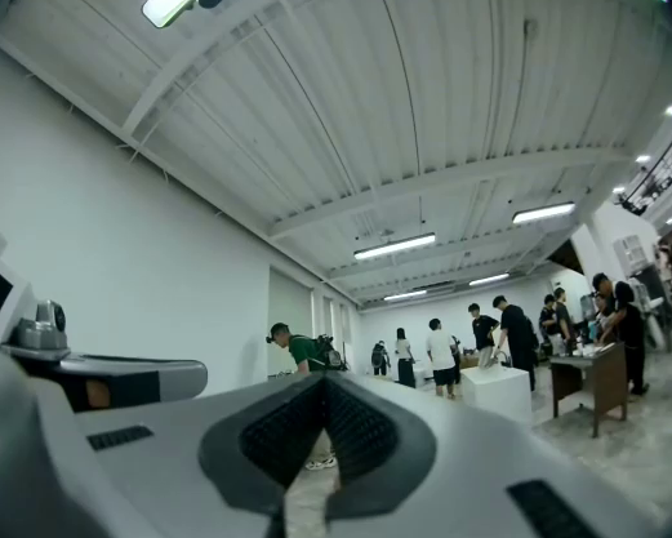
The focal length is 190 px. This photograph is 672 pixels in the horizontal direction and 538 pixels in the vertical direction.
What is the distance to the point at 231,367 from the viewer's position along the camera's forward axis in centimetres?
162.8

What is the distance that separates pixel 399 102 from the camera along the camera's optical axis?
1.22 m

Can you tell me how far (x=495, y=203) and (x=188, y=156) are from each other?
370.9 centimetres

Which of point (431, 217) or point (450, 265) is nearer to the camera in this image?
point (431, 217)

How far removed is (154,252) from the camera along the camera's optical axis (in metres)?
1.18

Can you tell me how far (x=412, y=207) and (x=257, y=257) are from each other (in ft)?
6.83

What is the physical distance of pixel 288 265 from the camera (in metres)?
3.04

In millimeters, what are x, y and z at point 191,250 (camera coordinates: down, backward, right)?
(-172, -1515, -1310)

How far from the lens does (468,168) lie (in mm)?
1687

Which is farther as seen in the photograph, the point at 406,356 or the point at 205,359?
the point at 406,356

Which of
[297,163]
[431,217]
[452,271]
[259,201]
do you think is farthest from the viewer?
[452,271]

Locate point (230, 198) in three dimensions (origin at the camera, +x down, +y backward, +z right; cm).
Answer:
(-75.3, -182.3, -110.2)

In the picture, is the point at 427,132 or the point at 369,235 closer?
the point at 427,132

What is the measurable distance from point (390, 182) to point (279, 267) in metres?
1.88

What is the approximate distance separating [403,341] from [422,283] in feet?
4.88

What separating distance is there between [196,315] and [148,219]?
2.945 feet

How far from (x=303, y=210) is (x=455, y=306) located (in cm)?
472.6

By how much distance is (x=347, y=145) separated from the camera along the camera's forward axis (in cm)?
156.8

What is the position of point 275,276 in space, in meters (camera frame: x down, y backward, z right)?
(0.117, -2.876, -0.922)

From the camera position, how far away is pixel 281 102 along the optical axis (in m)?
1.15

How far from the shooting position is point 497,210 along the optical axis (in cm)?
245.0

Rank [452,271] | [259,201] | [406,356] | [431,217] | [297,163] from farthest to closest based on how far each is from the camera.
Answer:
[452,271] → [406,356] → [431,217] → [259,201] → [297,163]

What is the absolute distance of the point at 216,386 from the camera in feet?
4.60
